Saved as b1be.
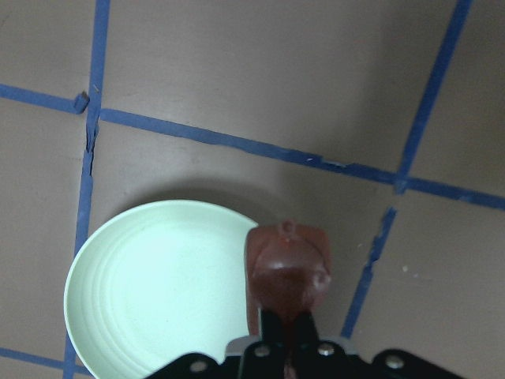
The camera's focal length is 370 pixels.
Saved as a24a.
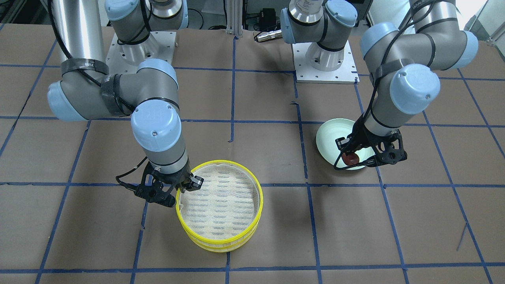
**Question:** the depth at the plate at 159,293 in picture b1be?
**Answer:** 312 millimetres

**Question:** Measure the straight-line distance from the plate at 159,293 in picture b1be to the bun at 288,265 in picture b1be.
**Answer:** 206 millimetres

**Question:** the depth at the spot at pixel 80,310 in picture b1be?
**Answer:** 304 millimetres

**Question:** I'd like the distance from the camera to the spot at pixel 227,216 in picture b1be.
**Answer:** 276 millimetres

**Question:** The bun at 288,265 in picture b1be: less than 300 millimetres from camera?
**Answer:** yes

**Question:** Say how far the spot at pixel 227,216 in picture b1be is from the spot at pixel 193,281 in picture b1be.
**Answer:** 72 millimetres

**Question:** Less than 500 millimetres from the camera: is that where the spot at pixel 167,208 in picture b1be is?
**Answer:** yes

